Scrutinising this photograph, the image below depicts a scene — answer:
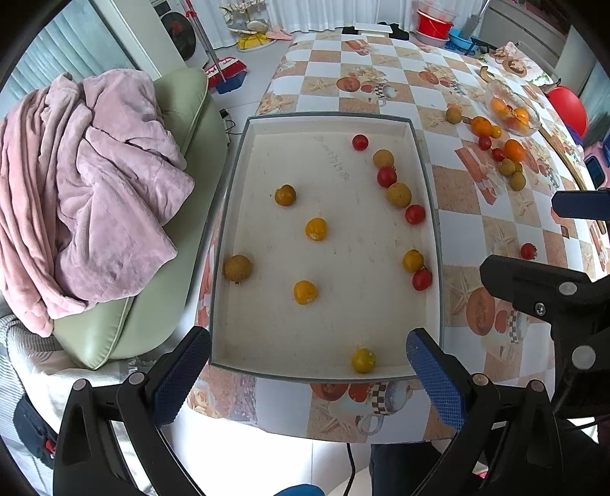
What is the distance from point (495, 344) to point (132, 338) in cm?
74.6

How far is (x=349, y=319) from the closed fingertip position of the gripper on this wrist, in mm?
96

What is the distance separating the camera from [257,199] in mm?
257

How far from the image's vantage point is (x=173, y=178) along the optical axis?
16.54 inches

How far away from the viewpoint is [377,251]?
0.229 metres

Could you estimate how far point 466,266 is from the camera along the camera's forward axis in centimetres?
21.6

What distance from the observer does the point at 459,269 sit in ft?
0.712

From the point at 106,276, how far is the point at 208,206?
0.451 meters

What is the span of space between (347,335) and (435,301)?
0.089m

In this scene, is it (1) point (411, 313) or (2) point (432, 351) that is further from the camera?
(1) point (411, 313)

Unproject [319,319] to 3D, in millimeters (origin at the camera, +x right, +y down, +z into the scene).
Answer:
(11, 56, 218)

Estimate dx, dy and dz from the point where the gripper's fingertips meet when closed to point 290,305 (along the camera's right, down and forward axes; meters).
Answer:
(-0.016, 0.009, 0.093)

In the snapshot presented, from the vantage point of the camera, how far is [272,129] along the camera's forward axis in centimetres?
27.5

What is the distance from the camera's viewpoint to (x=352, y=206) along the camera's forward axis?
24.3cm

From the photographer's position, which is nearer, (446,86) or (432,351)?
(432,351)

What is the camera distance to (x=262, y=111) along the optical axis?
30.8 centimetres

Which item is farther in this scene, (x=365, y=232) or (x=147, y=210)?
(x=147, y=210)

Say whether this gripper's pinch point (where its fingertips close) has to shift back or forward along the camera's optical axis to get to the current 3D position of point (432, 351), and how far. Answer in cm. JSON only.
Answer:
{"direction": "back", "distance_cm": 4.9}

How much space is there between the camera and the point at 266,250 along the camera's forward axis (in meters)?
0.240

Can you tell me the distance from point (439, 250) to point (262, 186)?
0.667ft

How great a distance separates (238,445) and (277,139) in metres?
1.015

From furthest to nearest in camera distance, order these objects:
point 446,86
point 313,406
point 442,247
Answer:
1. point 446,86
2. point 442,247
3. point 313,406

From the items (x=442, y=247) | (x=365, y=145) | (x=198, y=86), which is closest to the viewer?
(x=442, y=247)

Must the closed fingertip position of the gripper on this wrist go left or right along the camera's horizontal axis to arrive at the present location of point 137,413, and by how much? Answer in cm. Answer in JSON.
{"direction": "left", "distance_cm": 5.0}

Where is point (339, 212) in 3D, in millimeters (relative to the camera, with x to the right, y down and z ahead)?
(34, -50, 243)

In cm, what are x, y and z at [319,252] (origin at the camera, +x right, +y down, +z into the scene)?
(1.2, -0.9, 23.4)

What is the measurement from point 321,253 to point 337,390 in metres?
0.138
